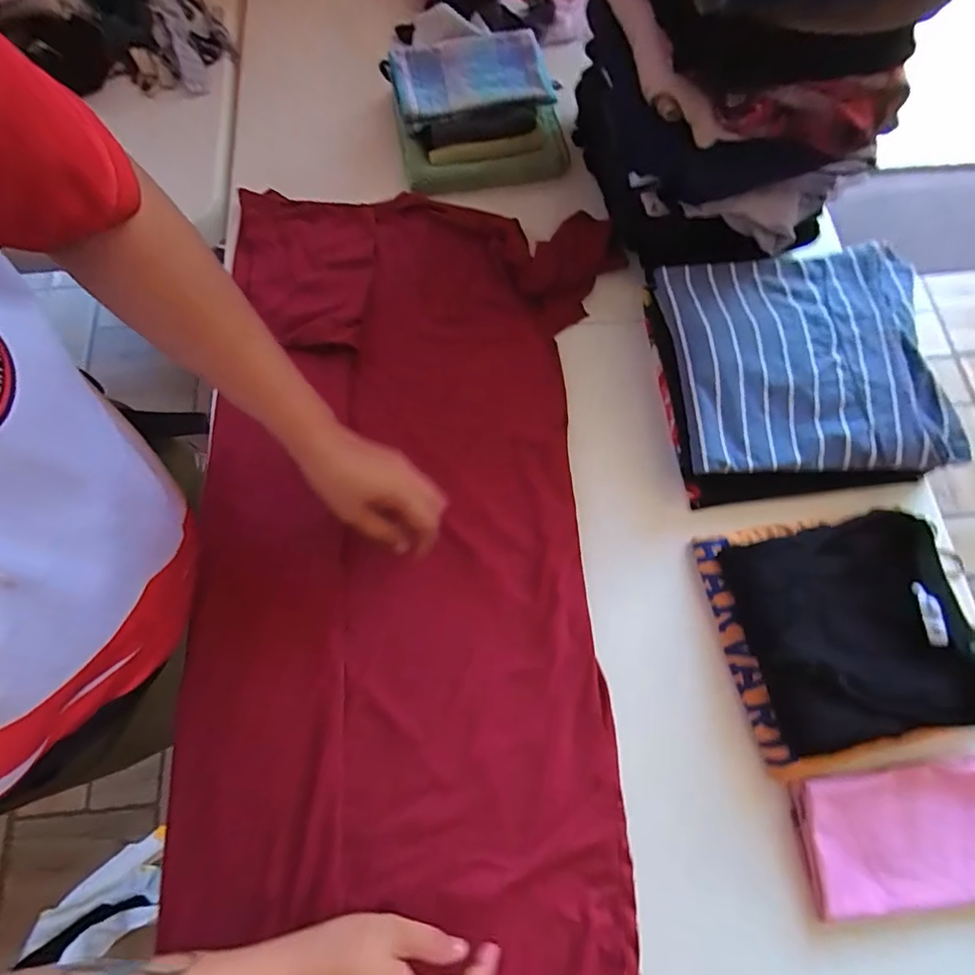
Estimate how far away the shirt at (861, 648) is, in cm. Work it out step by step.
Edges: (761, 678), (974, 629)
Physical span ≈ 19.0 cm
Span in the image = √((974 − 761)² + (678 − 629)²) = 219 px
Focal length ≈ 500 px
Depth = focal length × physical span ÷ span in the image = 500 × 19.0 ÷ 219 = 43.4 cm
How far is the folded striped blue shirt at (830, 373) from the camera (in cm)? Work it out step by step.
Edges: (684, 428), (964, 430)
Physical span ≈ 28.2 cm
Span in the image = √((964 − 684)² + (430 − 428)²) = 280 px
Depth = focal length × physical span ÷ span in the image = 500 × 28.2 ÷ 280 = 50.4 cm
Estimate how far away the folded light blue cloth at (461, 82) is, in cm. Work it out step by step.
Edges: (393, 88), (546, 64)
Physical span ≈ 18.8 cm
Span in the image = √((546 − 393)² + (88 − 64)²) = 155 px
Depth = focal length × physical span ÷ span in the image = 500 × 18.8 ÷ 155 = 60.6 cm
